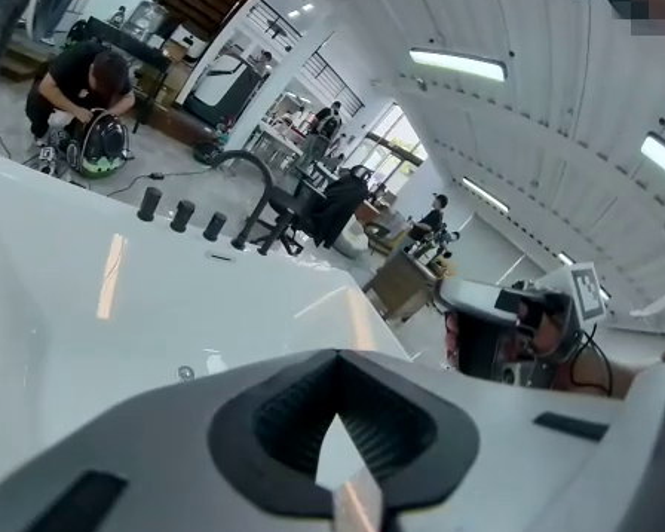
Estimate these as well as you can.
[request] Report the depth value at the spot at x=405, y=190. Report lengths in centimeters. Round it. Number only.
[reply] 449
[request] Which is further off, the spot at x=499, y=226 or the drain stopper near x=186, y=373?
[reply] spot at x=499, y=226
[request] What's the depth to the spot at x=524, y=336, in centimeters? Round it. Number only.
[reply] 18
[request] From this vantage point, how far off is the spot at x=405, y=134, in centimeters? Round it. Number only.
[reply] 401
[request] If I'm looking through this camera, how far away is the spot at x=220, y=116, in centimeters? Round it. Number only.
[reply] 240
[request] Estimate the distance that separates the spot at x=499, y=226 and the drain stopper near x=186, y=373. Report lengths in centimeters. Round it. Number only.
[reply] 525
